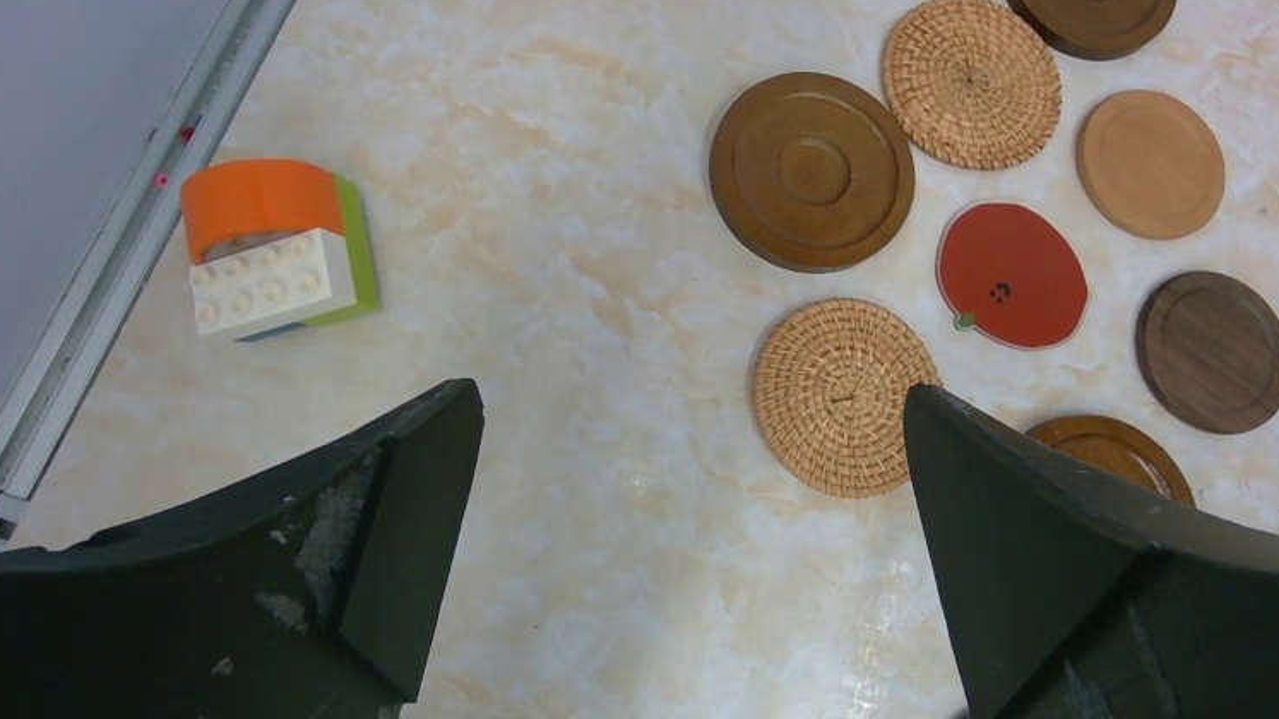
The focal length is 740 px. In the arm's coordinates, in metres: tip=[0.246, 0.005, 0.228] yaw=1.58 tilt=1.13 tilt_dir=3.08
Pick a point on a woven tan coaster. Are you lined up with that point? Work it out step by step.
Woven tan coaster: pixel (843, 358)
Spot straight below the gripper: (625, 459)
Gap right in the picture ~ 0.107 m
Gap up in the picture ~ 0.050 m
Picture right, in the arm's axes = (cos(yaw), sin(yaw)) = (cos(1.58), sin(1.58)) = (-0.009, 1.000)
Picture up, in the arm's axes = (-sin(yaw), cos(yaw)) = (-1.000, -0.009)
Move = gap right * picture right + gap up * picture up = 0.107 * (-0.009, 1.000) + 0.050 * (-1.000, -0.009) = (-0.051, 0.107) m
New position = tip + move = (0.246, 0.005) + (-0.051, 0.107) = (0.195, 0.112) m
Distance to move = sqrt((-0.051)**2 + 0.107**2) = 0.119 m
Lined up (within 0.02 m)? 0.119 >= 0.02, so no
